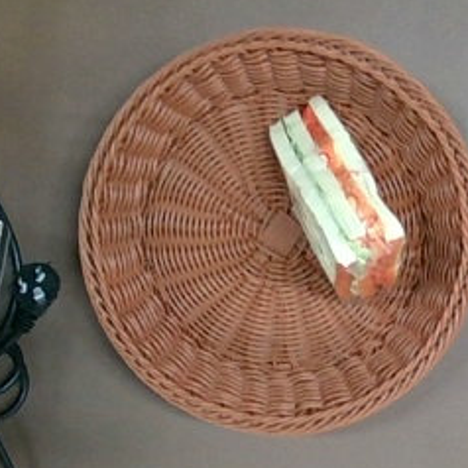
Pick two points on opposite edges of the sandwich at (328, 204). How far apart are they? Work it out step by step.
Physical size ≈ 5.9 cm
Edge pixels: (300, 221), (373, 179)
Size in pixels = √((373 − 300)² + (221 − 179)²) = 84 px
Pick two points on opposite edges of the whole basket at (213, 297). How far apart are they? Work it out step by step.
Physical size ≈ 28.7 cm
Edge pixels: (254, 431), (307, 31)
Size in pixels = √((307 − 254)² + (431 − 31)²) = 403 px
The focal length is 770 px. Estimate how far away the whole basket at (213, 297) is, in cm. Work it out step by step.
Depth = focal length × physical size / size in pixels = 770 × 28.7 / 403 = 54.8 cm
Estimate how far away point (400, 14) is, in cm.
57.5
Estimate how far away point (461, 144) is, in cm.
53.8
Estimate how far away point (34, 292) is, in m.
0.57
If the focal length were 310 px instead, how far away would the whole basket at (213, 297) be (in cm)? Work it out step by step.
Depth = focal length × physical size / size in pixels = 310 × 28.7 / 403 = 22.1 cm
